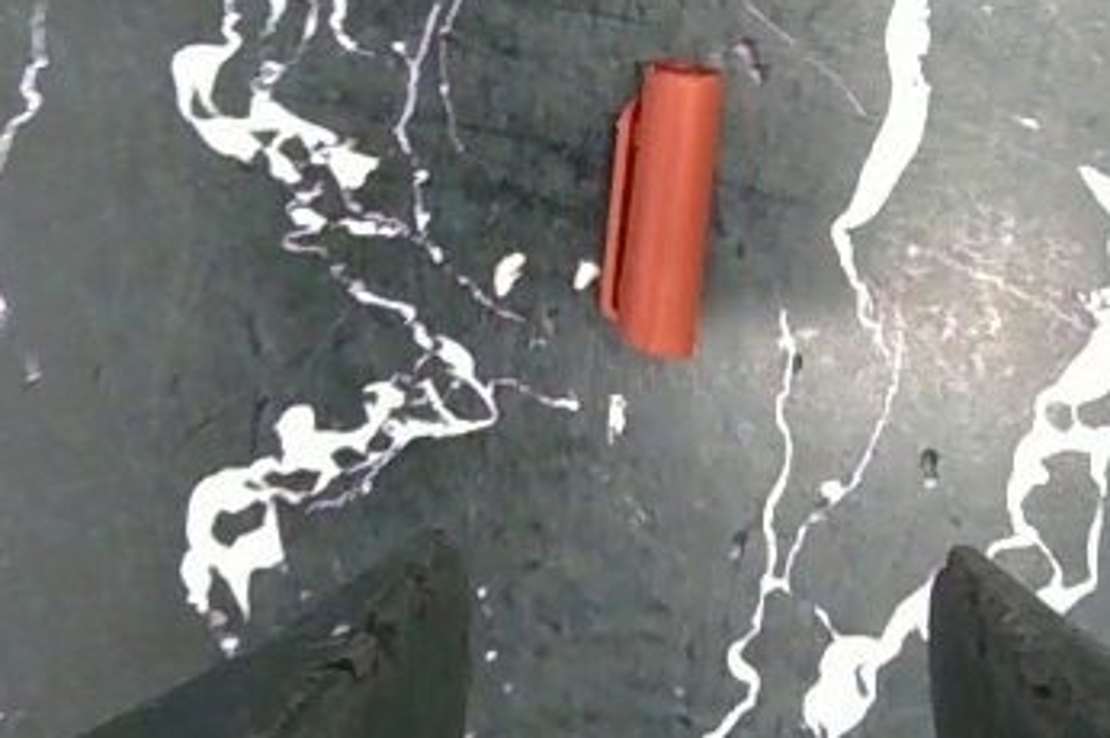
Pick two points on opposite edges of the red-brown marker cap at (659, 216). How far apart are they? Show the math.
Physical size ≈ 4.2 cm
Edges: (643, 351), (678, 64)
Size in pixels = √((678 - 643)² + (351 - 64)²) = 289 px
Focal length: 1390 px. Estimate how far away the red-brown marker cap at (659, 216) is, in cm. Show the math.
Depth = focal length · physical size / size in pixels = 1390 · 4.2 / 289 = 20.2 cm
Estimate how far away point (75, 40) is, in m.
0.197
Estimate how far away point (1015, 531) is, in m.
0.229
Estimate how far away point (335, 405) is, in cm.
21.9
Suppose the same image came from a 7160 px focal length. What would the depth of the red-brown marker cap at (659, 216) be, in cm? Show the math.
Depth = focal length · physical size / size in pixels = 7160 · 4.2 / 289 = 104.1 cm
